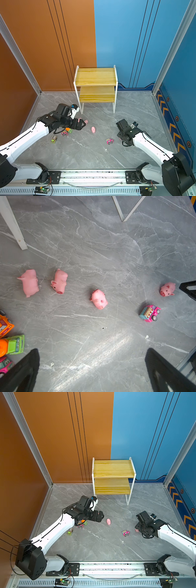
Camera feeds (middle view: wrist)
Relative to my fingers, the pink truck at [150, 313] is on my right.
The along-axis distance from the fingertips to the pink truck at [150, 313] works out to 0.17 meters.
